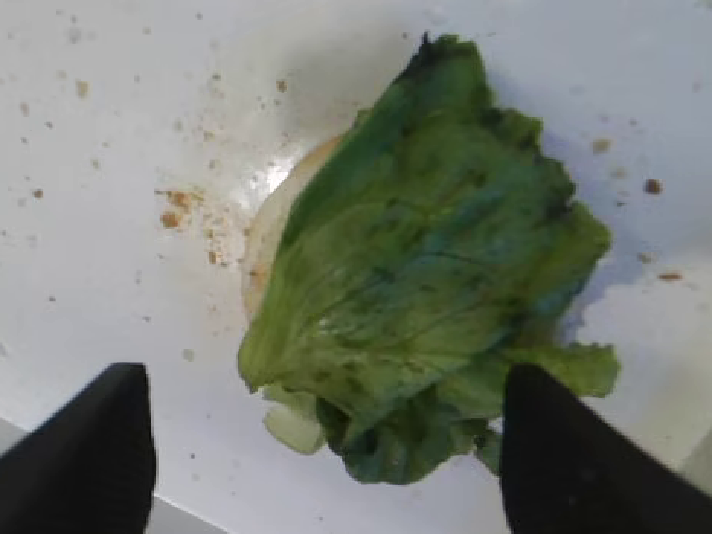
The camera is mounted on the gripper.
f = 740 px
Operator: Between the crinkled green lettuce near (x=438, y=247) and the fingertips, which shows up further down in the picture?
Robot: the fingertips
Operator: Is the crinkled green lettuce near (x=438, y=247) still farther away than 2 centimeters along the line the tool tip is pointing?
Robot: yes
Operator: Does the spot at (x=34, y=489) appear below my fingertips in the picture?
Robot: yes
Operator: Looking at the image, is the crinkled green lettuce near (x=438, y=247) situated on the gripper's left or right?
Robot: right
